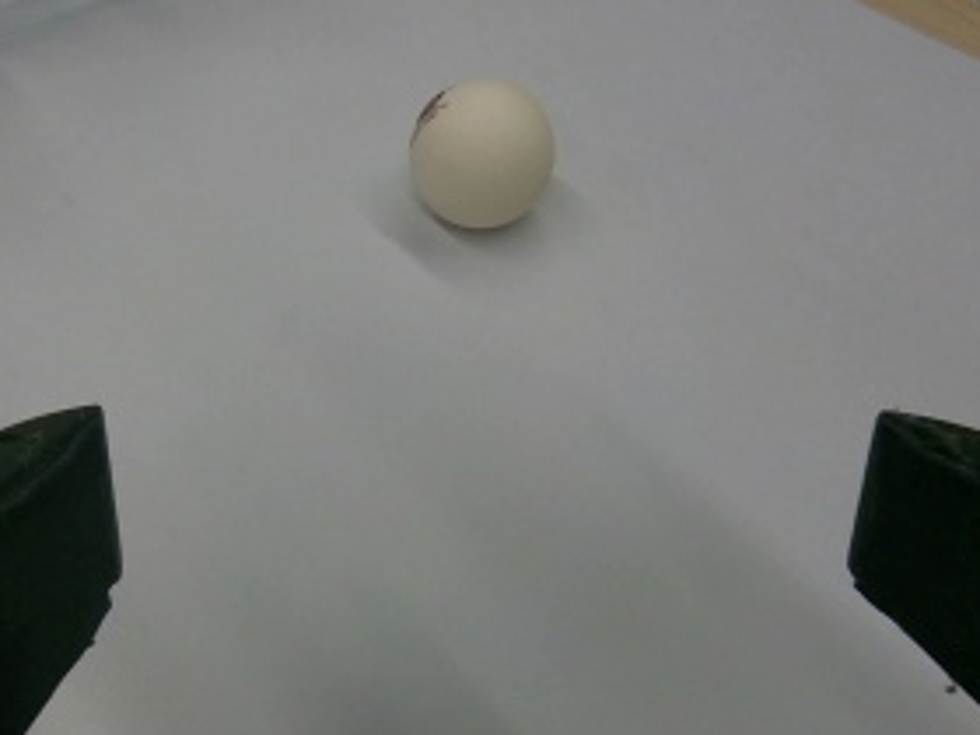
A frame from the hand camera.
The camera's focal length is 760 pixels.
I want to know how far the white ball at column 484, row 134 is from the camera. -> Approx. 19.1cm
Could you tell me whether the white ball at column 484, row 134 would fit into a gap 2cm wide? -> No
